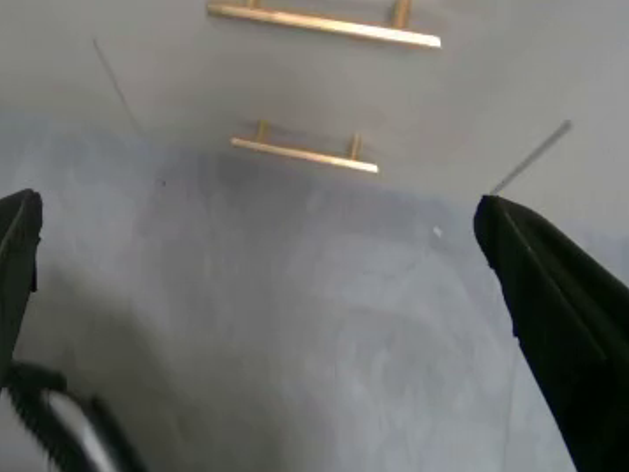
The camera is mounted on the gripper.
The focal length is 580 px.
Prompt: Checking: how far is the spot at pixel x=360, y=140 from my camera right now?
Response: 623mm.

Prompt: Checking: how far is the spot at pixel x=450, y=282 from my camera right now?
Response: 789mm.

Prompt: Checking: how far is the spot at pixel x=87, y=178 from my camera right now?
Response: 783mm.

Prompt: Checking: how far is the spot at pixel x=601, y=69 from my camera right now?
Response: 455mm.

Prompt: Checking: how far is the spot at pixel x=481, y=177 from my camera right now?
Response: 671mm.

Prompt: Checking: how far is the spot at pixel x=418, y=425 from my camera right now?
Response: 732mm.

